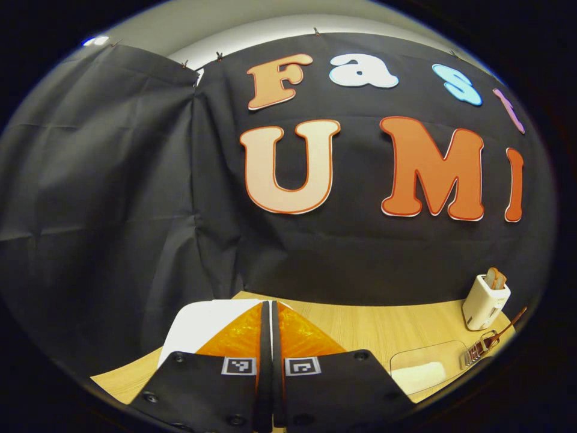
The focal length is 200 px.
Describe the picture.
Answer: A fisheye view over a black gripper with two marker tags shows a wooden table with a white toaster holding bread, a clear board and a utensil, in front of a black curtain with colourful letters reading "Fast UMI".
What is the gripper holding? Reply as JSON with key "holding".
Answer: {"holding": null}
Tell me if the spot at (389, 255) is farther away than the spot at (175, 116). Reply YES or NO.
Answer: NO.
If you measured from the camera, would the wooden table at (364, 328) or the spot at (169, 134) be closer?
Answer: The wooden table at (364, 328).
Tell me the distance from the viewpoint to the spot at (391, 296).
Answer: 54.4 cm.
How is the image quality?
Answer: The image is fairly clear and adequately lit, with strong fisheye distortion and dark corners.
